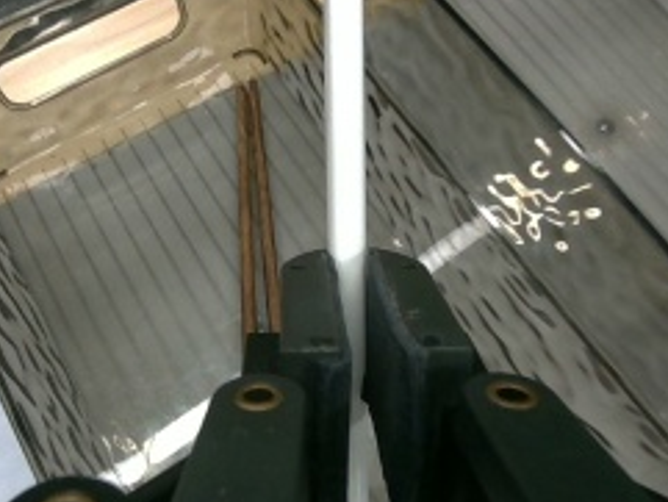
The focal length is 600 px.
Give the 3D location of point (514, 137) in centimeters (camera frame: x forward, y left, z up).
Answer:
(22.6, -6.6, 4.2)

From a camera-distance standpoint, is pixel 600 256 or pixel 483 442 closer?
pixel 483 442

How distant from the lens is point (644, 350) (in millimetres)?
224

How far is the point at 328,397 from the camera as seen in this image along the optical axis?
76 millimetres

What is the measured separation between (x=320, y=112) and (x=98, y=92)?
0.102 m

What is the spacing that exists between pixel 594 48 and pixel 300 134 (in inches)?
6.13

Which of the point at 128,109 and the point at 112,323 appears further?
the point at 128,109

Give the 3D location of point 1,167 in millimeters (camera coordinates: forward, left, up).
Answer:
(268, 153, 38)

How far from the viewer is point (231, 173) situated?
0.900 ft

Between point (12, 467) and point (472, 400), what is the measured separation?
219 millimetres

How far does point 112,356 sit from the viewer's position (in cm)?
24.0

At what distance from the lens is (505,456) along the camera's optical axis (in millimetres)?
62

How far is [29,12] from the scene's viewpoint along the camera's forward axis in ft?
0.704

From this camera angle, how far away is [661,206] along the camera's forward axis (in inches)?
10.98

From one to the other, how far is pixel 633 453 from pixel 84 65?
280 mm

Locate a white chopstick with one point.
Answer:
[345,92]

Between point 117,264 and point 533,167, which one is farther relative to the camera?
point 117,264

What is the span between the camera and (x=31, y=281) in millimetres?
251
